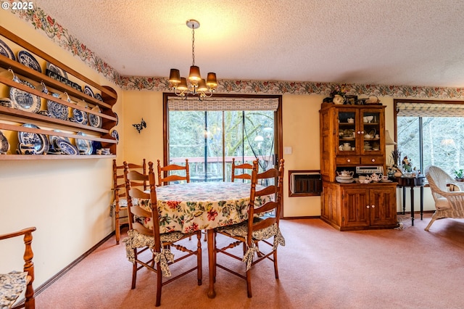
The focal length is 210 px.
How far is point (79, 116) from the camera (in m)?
2.18
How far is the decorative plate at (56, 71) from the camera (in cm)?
188.7
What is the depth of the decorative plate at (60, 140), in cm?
180.5
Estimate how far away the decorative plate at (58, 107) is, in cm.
186.0
